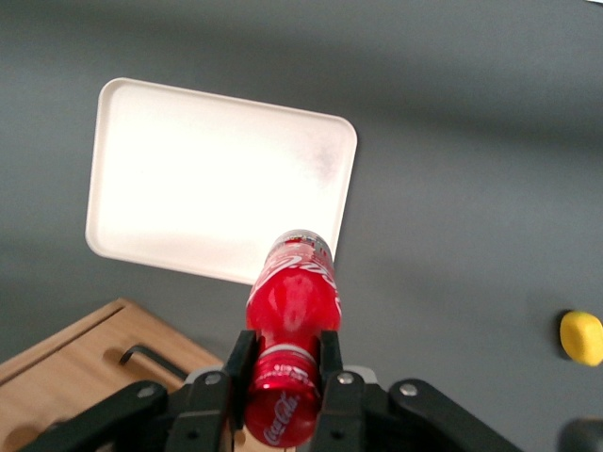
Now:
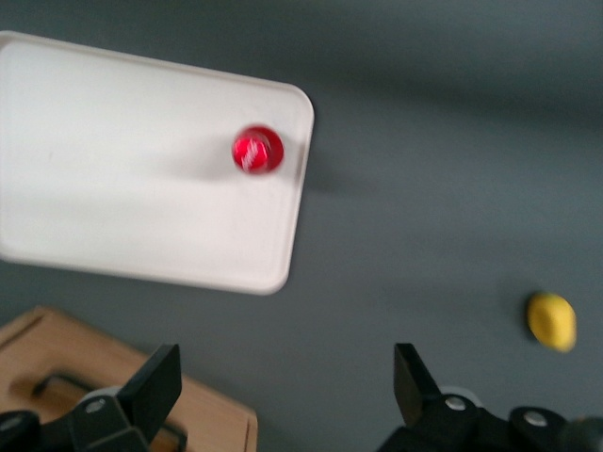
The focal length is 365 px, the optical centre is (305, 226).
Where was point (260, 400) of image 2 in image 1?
hidden
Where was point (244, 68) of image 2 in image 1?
[300, 103]
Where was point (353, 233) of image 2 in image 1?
[390, 244]
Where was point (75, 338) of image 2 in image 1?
[148, 326]
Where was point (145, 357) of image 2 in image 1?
[203, 349]
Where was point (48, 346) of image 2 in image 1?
[128, 328]
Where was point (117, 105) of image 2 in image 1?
[196, 133]
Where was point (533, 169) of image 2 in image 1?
[559, 191]
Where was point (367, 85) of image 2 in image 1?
[404, 116]
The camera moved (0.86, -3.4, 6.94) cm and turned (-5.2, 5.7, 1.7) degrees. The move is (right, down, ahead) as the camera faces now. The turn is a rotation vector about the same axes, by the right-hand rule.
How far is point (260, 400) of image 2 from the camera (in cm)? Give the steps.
Match in image 1: hidden, so can't triangulate
Estimated depth ≈ 54.0 cm
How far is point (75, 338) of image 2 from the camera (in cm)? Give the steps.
Match in image 1: (148, 326)
Lens distortion: small
With the camera's turn undone = (148, 326) rotated by (5.2, -5.7, -1.7) degrees = (110, 300)
Disparity in y = 300 − 338 = -38 px
Pixels from centre = 300 − 226 = 74 px
Depth = (focal length × move down − pixels from centre × move ahead) / disparity = (365 × (-3.4) − 74 × 6.94) / (-38) = (-1241 − 513.56) / (-38) = -1754.56 / (-38) = 46.2 cm
